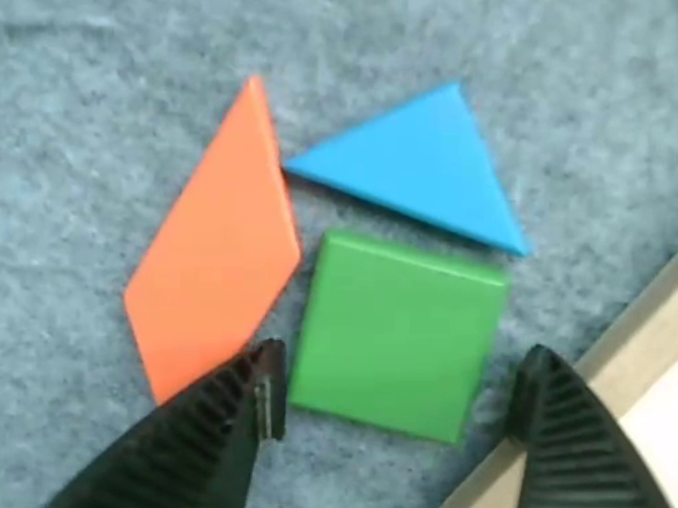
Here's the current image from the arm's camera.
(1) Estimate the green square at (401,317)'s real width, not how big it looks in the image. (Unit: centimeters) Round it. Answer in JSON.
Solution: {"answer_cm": 3}
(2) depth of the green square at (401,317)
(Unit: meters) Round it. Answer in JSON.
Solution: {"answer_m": 0.11}
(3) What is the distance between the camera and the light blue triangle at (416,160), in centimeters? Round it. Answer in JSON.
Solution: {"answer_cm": 11}
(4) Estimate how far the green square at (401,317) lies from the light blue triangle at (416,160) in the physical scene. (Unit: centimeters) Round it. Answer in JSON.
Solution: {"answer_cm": 3}
